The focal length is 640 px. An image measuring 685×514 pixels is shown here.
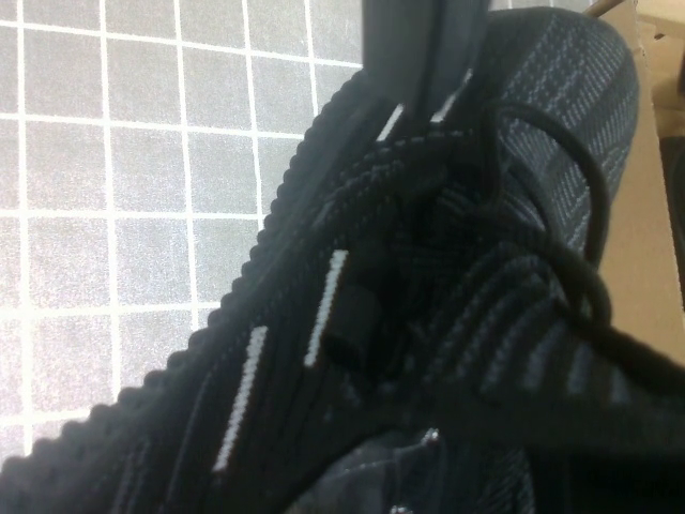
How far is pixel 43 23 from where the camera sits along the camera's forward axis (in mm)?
326

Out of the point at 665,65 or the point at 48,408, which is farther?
the point at 665,65

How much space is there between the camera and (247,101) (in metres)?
0.365

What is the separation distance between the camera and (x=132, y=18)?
345 mm

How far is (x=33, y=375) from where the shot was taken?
299 mm

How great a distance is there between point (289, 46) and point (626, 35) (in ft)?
0.597

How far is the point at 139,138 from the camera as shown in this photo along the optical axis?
336 mm

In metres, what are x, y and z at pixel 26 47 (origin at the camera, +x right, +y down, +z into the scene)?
(-0.152, -0.107, 0.321)

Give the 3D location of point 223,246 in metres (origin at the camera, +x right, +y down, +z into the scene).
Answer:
(-0.059, -0.010, 0.346)

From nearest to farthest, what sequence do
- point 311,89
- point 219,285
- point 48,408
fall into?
1. point 48,408
2. point 219,285
3. point 311,89

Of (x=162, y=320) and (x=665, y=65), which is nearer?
(x=162, y=320)

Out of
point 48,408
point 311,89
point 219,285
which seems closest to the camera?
point 48,408

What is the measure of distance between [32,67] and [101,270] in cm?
10.6

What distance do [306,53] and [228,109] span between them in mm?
64

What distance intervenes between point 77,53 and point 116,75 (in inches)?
0.82

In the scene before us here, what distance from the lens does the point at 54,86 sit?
1.062ft

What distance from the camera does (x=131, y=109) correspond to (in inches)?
13.28

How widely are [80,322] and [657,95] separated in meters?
0.402

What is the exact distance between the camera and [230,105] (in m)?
0.360

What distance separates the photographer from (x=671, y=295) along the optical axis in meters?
0.306

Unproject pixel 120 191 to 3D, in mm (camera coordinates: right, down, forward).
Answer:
(-108, -37, 328)

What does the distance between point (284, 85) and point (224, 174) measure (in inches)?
2.65

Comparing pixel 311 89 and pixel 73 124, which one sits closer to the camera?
pixel 73 124
